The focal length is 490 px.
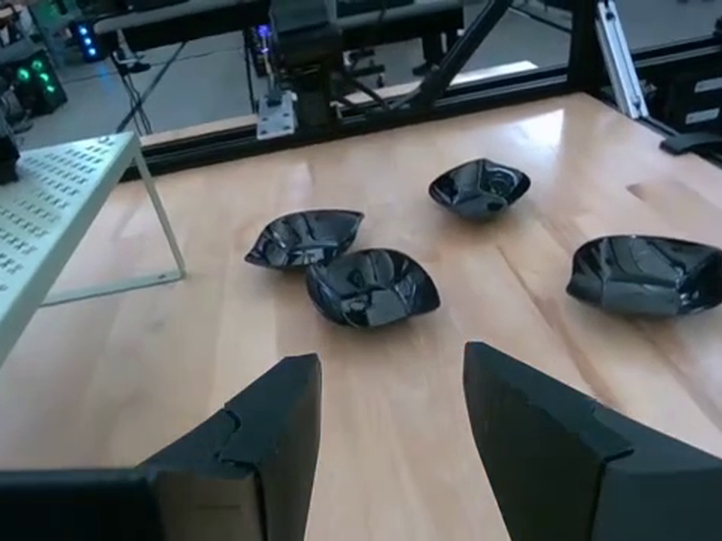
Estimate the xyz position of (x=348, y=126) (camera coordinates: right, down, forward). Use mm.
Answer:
(-17, -187, 637)

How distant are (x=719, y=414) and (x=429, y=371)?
15.6cm

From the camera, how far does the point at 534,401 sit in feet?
0.247

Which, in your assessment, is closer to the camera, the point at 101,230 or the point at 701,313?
the point at 701,313

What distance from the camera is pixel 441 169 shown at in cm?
53.7

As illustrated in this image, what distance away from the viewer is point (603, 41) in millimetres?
599

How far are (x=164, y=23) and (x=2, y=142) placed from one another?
30.08 inches

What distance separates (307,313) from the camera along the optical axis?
374 mm

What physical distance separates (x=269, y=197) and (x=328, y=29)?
0.724ft

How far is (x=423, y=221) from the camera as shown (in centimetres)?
45.8

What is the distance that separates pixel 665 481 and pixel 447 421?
24.3 cm

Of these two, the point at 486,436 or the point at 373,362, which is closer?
the point at 486,436

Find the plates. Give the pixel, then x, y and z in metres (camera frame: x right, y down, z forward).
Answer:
[372, 286], at (0.008, 0.012, 0.359)

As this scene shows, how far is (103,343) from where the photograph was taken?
1.239 ft

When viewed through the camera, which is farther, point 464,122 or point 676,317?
point 464,122

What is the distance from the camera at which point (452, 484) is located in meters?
0.251

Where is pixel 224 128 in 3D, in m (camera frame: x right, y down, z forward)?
(-0.194, -0.202, 0.686)

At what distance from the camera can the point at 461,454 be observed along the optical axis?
0.264 metres
